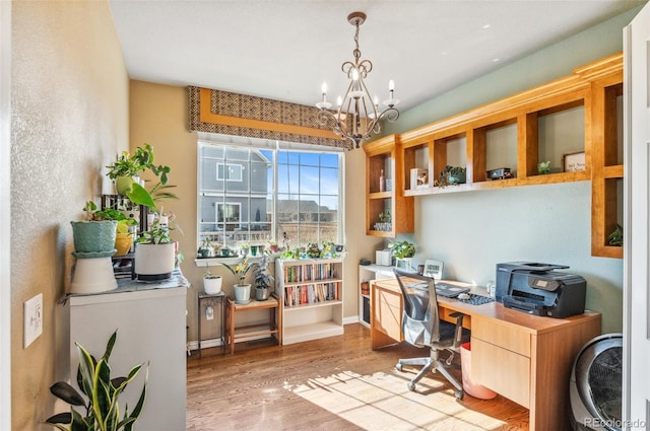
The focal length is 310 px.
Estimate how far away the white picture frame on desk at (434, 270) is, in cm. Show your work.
Edges: (435, 259), (435, 279)
Real span ≈ 22.4 cm
Span in pixels = 279 − 259 = 20 px
Depth = focal length × real span / span in pixels = 310 × 22.4 / 20 = 347.2 cm
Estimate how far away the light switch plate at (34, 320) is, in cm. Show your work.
Edges: (32, 296), (32, 343)
Real span ≈ 13.9 cm
Span in pixels = 343 − 296 = 47 px
Depth = focal length × real span / span in pixels = 310 × 13.9 / 47 = 91.7 cm
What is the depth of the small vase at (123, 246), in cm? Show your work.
Edges: (123, 233), (123, 255)
Real span ≈ 11.5 cm
Span in pixels = 255 − 233 = 22 px
Depth = focal length × real span / span in pixels = 310 × 11.5 / 22 = 162.0 cm
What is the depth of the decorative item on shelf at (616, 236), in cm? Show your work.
Edges: (617, 224), (617, 246)
Real span ≈ 14.2 cm
Span in pixels = 246 − 224 = 22 px
Depth = focal length × real span / span in pixels = 310 × 14.2 / 22 = 200.1 cm
